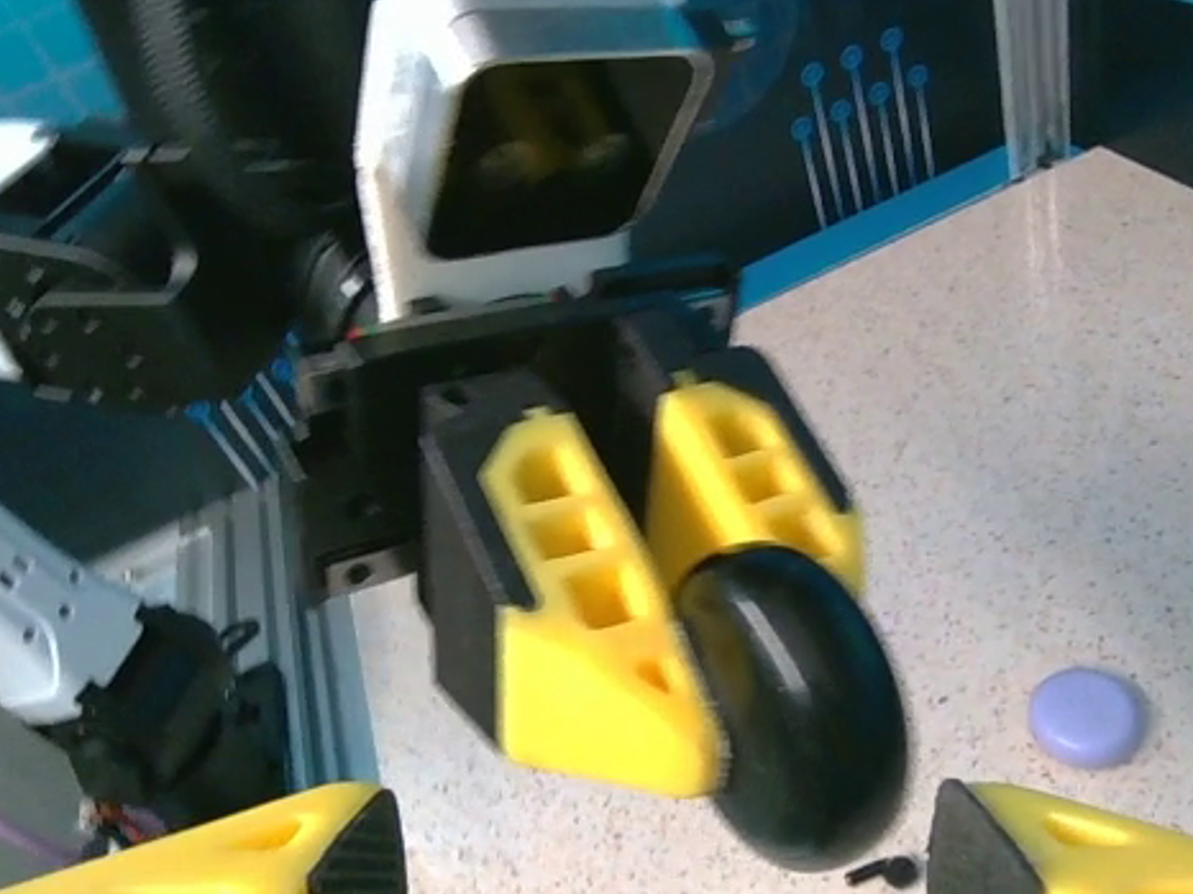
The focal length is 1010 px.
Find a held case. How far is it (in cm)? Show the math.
Pixel: (802, 708)
Edge pixels: (767, 547), (832, 866)
Apparent size = sqrt((832 - 767)**2 + (866 - 547)**2) = 326 px
Physical size ~ 4.5 cm
Depth = focal length * physical size / apparent size = 1010 * 4.5 / 326 = 13.9 cm
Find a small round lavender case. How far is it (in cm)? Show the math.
Pixel: (1086, 715)
Edge pixels: (1027, 718), (1150, 718)
Apparent size = 1150 - 1027 = 123 px
Physical size ~ 5.4 cm
Depth = focal length * physical size / apparent size = 1010 * 5.4 / 123 = 44.3 cm
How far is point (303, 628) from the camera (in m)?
0.692
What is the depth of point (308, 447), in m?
0.186
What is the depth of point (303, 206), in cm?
22.7
